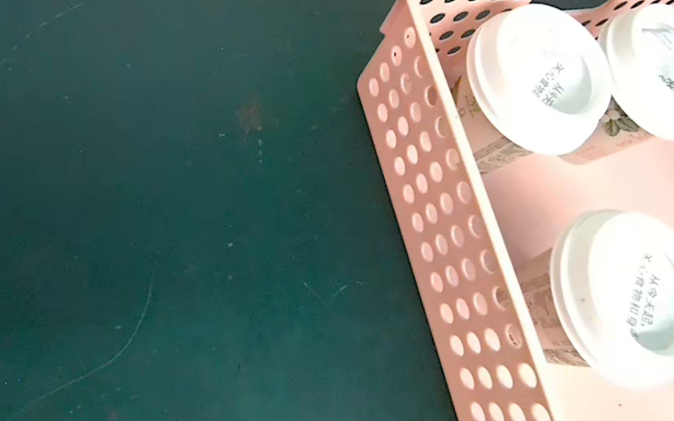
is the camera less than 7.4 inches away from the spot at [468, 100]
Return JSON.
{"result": false}

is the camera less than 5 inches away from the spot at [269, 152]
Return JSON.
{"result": false}

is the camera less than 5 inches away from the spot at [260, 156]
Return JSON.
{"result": false}

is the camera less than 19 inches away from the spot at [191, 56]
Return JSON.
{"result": true}

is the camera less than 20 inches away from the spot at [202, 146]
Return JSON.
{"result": true}

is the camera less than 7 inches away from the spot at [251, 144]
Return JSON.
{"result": false}

